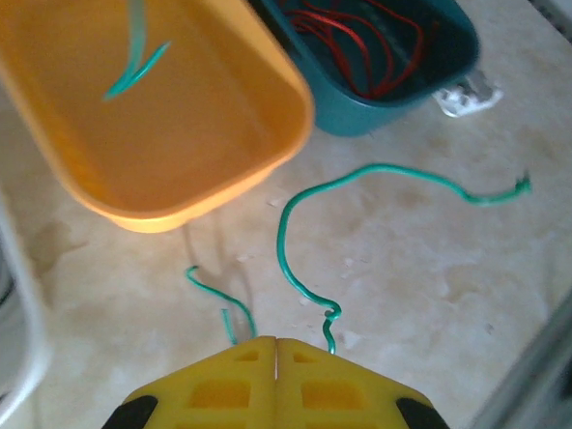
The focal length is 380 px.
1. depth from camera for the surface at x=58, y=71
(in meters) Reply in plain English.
I'd say 0.282m.
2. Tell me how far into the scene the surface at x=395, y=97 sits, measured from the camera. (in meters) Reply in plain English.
Around 0.358m.
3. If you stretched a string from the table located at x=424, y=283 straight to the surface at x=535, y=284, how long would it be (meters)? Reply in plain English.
It's about 0.109m.
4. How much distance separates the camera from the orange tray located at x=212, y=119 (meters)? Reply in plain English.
Around 0.302m.
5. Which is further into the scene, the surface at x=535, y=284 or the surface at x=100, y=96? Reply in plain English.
The surface at x=535, y=284 is further away.
